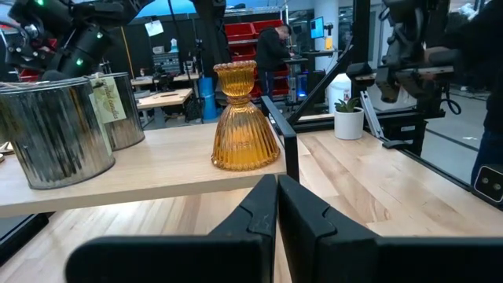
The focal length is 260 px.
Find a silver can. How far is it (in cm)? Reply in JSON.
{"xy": [49, 126], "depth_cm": 21.4}
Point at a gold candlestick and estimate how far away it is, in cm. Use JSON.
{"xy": [245, 145], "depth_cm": 22.4}
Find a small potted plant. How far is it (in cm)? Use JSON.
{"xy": [348, 115], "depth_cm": 66.9}
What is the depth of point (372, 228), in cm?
35.4
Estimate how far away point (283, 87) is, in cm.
337.5
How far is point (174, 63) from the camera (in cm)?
358.5
